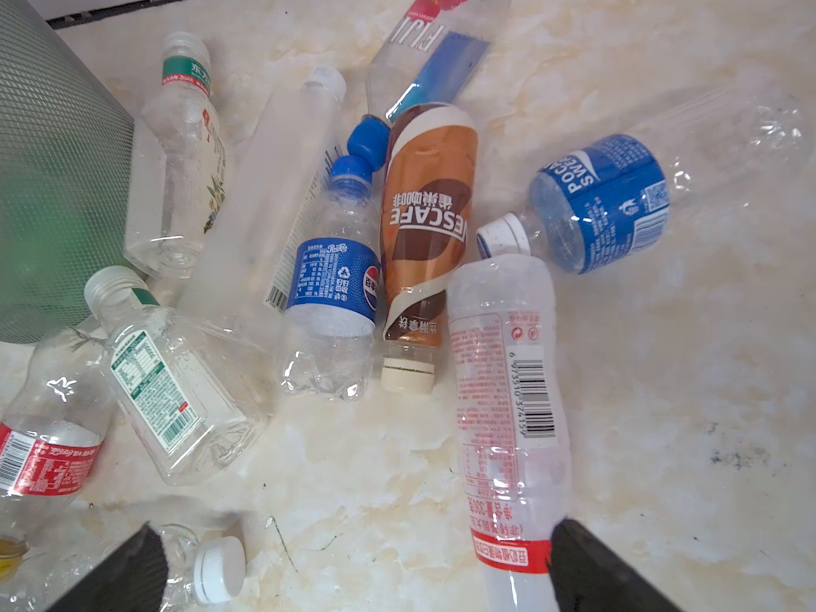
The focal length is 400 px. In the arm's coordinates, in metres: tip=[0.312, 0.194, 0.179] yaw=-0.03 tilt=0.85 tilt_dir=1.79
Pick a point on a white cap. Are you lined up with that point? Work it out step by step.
White cap: at (220, 563)
Where the gripper would land if lowered straight down: (424, 501)
Offset right in the picture ≈ -0.117 m
Offset up in the picture ≈ -0.032 m
Picture right, in the arm's axes = (cos(yaw), sin(yaw)) = (cos(-0.03), sin(-0.03)) = (1.000, -0.030)
Picture up, in the arm's axes = (-sin(yaw), cos(yaw)) = (0.030, 1.000)
Move = offset right × picture right + offset up × picture up = -0.117 × (1.000, -0.030) + (-0.032) × (0.030, 1.000) = (-0.118, -0.028) m
Goal = tip + move = (0.312, 0.194) + (-0.118, -0.028) = (0.194, 0.166) m
Distance to move = √((-0.118)² + (-0.028)²) = 0.121 m
Lined up (within 0.02 m)? 0.121 ≥ 0.02, so no
